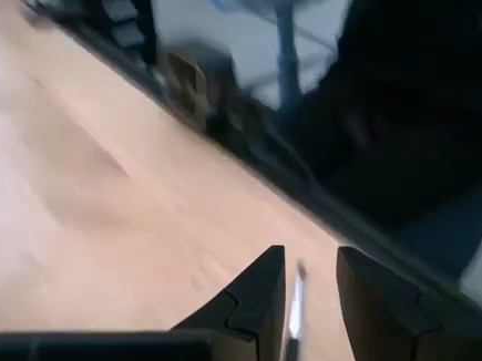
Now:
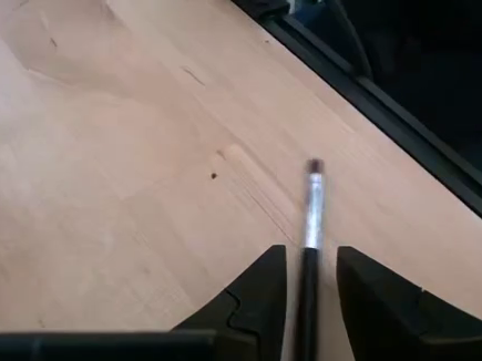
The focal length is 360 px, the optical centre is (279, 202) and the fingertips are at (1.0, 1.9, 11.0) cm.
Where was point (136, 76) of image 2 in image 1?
[136, 213]
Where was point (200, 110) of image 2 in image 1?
[185, 236]
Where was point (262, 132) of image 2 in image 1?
[233, 248]
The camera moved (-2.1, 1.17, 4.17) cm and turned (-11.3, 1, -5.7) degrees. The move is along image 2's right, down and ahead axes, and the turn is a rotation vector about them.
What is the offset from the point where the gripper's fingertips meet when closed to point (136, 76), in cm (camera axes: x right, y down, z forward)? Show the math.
Same point in image 1: (136, 213)
Lens distortion: small
Without the rotation = (136, 213) rotated by (11.3, -1, 5.7) degrees = (129, 126)
Shift in y = 126 - 76 = 50 px
Pixels from centre = 126 - 202 = -76 px
Depth = (focal length * move down - pixels from centre * move ahead) / shift = (360 * 1.17 - (-76) * 4.17) / 50 = (421.2 - (-316.92)) / 50 = 738.12 / 50 = 14.8 cm
Right of the camera = (x - centre x) * depth / focal length = (136 - 279) * 14.8 / 360 = -5.9 cm
Down from the camera = (y - centre y) * depth / focal length = (76 - 202) * 14.8 / 360 = -5.2 cm
Offset = (right, down, depth) - fingertips = (-5.9, -5.2, 14.8) - (1.0, 1.9, 11.0) = (-6.9, -7.1, 3.8) cm
Between the fingers? no
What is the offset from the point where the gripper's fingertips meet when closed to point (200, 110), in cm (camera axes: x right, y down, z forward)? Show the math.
Same point in image 1: (185, 236)
Lens distortion: small
Without the rotation = (185, 236) rotated by (11.3, -1, 5.7) degrees = (179, 155)
Shift in y = 155 - 110 = 45 px
Pixels from centre = 155 - 202 = -47 px
Depth = (focal length * move down - pixels from centre * move ahead) / shift = (360 * 1.17 - (-47) * 4.17) / 45 = (421.2 - (-195.99)) / 45 = 617.19 / 45 = 13.7 cm
Right of the camera = (x - centre x) * depth / focal length = (200 - 279) * 13.7 / 360 = -3.0 cm
Down from the camera = (y - centre y) * depth / focal length = (110 - 202) * 13.7 / 360 = -3.5 cm
Offset = (right, down, depth) - fingertips = (-3.0, -3.5, 13.7) - (1.0, 1.9, 11.0) = (-4.0, -5.4, 2.7) cm
Between the fingers? no
